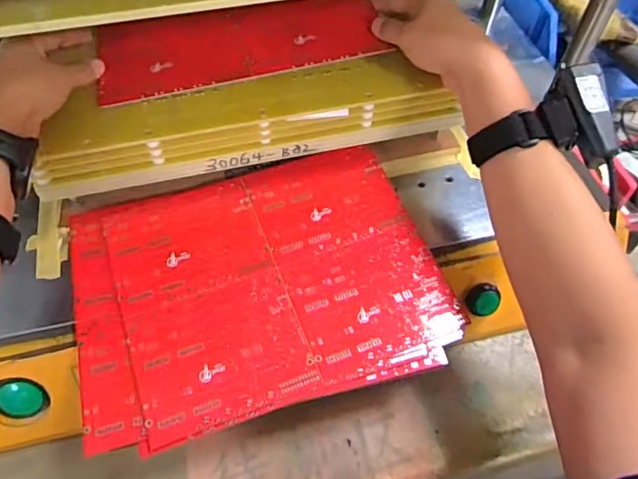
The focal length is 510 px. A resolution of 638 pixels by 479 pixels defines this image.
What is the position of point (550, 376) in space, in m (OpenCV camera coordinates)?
(0.158, 0.094, 0.347)

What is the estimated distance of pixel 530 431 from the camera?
1.467 feet

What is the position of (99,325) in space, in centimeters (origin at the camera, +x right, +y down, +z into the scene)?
(-17.3, 6.8, 40.2)

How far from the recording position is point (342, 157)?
0.49 metres

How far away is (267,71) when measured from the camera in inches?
17.63

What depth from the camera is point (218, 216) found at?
1.489 ft

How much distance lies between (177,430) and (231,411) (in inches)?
1.56

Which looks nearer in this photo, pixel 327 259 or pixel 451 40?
pixel 451 40

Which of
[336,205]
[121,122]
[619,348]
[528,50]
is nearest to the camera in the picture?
[619,348]

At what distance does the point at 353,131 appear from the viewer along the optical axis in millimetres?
468

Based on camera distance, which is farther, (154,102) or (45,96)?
(154,102)

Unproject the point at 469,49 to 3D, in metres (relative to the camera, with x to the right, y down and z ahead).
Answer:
(0.113, -0.143, 0.384)

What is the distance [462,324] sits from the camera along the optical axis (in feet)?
1.36

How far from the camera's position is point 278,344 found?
0.40 metres

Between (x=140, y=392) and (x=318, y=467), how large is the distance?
16.4 centimetres

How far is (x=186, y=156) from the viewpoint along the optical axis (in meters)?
0.44

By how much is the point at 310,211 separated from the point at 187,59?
174 mm

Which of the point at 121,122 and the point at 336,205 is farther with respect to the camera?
the point at 336,205

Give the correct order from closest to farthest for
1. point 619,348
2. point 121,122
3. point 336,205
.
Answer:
point 619,348 → point 121,122 → point 336,205

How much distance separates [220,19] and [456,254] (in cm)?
30.1

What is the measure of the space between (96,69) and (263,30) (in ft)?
0.49

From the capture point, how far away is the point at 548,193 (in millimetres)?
345

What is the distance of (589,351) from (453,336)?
0.358 feet
